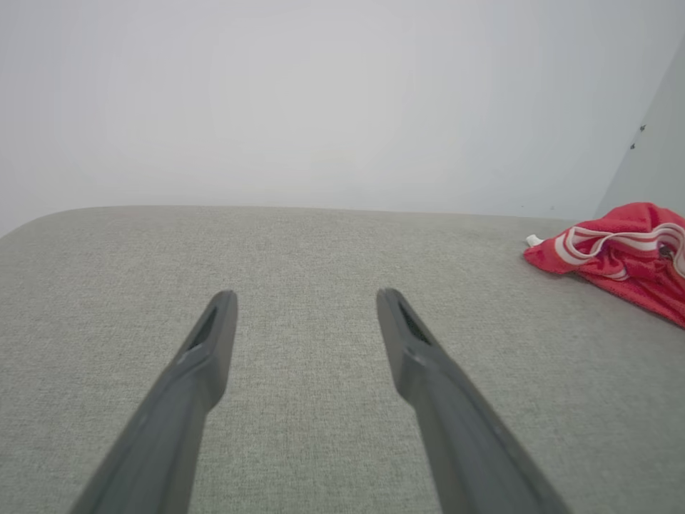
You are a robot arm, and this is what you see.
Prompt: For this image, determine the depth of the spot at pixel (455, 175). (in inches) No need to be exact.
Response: 27 in

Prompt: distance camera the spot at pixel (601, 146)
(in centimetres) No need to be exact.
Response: 72 cm

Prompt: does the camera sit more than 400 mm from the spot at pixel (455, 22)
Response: yep

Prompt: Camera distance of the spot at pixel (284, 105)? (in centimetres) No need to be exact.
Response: 56 cm

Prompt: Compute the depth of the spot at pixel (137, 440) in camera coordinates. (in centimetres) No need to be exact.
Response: 6 cm

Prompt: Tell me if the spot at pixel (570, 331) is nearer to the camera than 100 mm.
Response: nope

